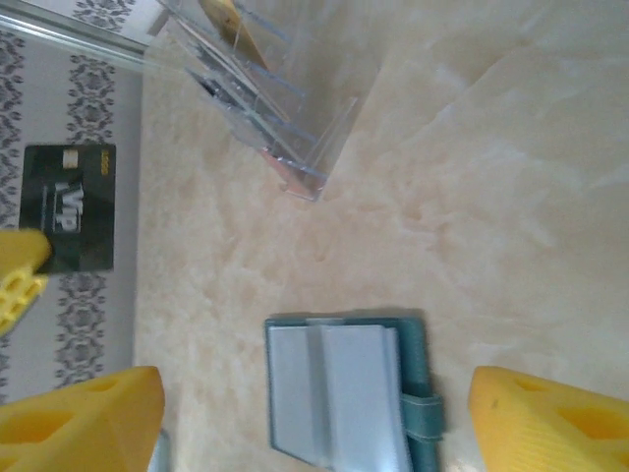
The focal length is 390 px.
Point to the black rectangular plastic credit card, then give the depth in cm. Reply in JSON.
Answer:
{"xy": [67, 206], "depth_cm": 23.3}

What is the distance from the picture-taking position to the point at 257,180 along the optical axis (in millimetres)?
360

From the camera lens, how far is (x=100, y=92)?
68.8 centimetres

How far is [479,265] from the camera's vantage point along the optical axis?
0.631ft

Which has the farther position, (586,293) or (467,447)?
(467,447)

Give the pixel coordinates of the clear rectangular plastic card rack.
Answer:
(295, 138)

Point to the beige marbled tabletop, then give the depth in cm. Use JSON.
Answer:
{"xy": [491, 197], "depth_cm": 18.9}

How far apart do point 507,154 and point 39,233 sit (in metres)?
0.260

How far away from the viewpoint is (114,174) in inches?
9.70

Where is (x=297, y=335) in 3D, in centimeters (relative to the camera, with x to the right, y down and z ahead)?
(-1.3, 7.1, 28.9)

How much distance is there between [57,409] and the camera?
0.070 metres

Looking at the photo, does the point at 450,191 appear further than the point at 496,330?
Yes

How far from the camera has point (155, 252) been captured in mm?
581

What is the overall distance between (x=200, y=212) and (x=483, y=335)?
35.7cm

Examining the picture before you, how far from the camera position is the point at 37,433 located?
0.071 metres

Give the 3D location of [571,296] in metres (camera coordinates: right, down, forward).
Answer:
(0.108, 0.024, 0.161)

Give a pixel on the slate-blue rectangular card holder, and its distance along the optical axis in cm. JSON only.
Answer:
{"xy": [339, 393], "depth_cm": 24.9}

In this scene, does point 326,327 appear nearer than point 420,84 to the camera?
No

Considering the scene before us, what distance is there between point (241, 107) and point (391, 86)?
0.310 feet

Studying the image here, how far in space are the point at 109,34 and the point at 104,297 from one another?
461 mm

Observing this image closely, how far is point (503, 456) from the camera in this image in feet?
0.258
